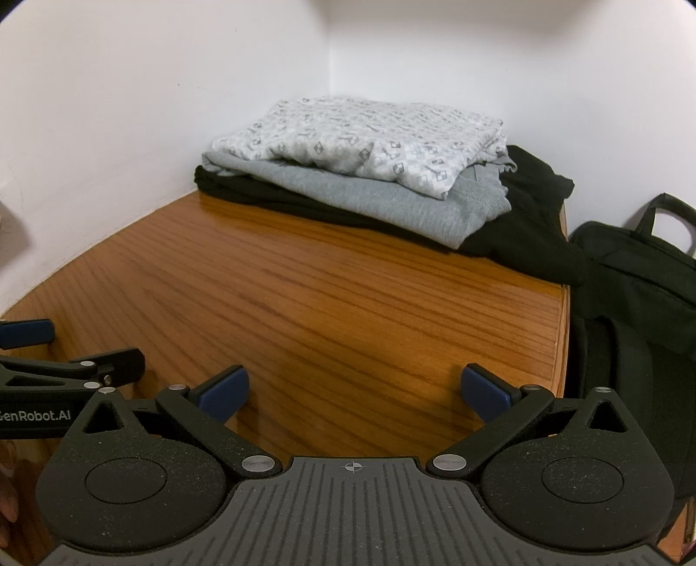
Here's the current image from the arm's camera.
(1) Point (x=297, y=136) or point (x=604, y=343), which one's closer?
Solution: point (x=604, y=343)
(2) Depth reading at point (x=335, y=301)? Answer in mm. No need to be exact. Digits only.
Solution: 185
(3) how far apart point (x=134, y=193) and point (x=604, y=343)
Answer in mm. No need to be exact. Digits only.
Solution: 409
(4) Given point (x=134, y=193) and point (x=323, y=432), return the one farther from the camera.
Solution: point (x=134, y=193)
